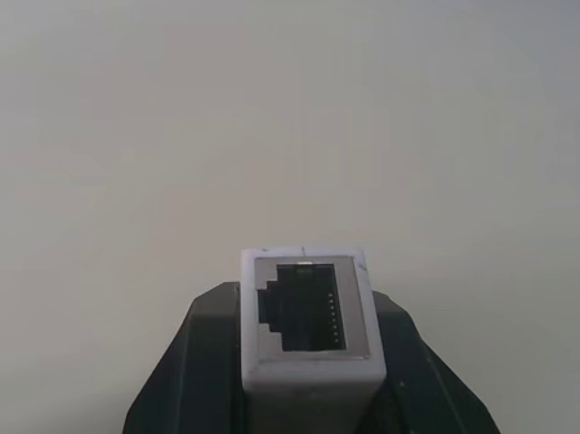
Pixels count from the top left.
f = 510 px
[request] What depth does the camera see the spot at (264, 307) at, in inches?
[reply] 2.8 inches.
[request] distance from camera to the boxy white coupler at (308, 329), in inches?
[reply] Estimated at 2.7 inches.
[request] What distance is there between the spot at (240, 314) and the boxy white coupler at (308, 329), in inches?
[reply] Roughly 0.4 inches in a straight line.
